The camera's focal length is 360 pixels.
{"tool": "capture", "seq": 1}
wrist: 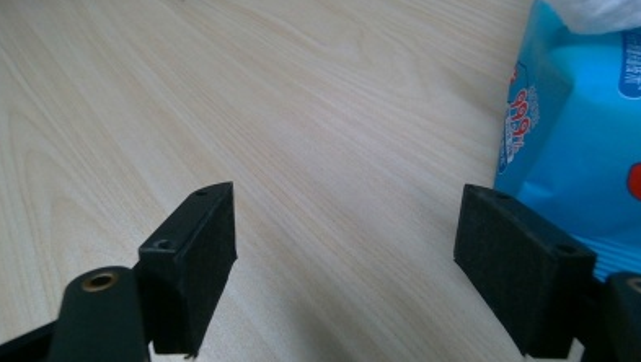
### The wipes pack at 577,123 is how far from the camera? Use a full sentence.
The depth of the wipes pack at 577,123 is 9.2cm.

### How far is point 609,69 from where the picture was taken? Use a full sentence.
In this image, the depth of point 609,69 is roughly 9.1cm.

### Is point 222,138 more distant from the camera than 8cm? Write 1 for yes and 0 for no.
1

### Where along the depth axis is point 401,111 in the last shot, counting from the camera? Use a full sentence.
The range from the camera to point 401,111 in the last shot is 17.3cm.

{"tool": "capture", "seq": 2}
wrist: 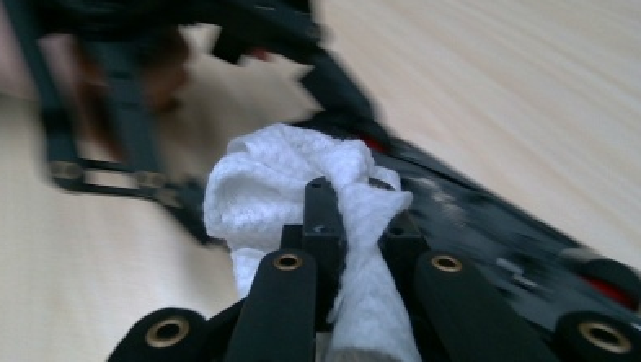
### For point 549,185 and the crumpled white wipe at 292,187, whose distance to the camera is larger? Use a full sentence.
In terms of distance to the camera, between point 549,185 and the crumpled white wipe at 292,187 the larger belongs to point 549,185.

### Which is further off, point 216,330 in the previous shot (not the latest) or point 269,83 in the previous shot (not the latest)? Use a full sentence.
Of point 216,330 in the previous shot (not the latest) and point 269,83 in the previous shot (not the latest), the more distant from the viewpoint is point 269,83 in the previous shot (not the latest).

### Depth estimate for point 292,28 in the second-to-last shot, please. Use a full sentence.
Relative to the camera, point 292,28 in the second-to-last shot sits at a depth of 21.8cm.

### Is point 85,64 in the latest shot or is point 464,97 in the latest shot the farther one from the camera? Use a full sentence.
Of the two, point 85,64 in the latest shot and point 464,97 in the latest shot, the farther is point 464,97 in the latest shot.

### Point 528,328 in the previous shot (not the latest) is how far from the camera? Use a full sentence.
Point 528,328 in the previous shot (not the latest) sits 7.0cm from the camera.

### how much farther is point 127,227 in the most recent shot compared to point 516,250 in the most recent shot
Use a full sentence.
Point 127,227 in the most recent shot is more remote from the camera than point 516,250 in the most recent shot by 7.1cm.

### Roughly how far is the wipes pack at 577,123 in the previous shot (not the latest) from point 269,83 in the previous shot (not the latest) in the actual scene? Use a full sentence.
The vector from the wipes pack at 577,123 in the previous shot (not the latest) to point 269,83 in the previous shot (not the latest) has a length of 14.3cm.

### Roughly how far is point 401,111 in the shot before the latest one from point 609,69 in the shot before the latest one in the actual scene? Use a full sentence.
The direct distance between point 401,111 in the shot before the latest one and point 609,69 in the shot before the latest one works out to 8.9cm.

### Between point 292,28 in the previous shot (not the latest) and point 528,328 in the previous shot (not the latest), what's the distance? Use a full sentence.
The Euclidean distance from point 292,28 in the previous shot (not the latest) to point 528,328 in the previous shot (not the latest) measures 20.1cm.

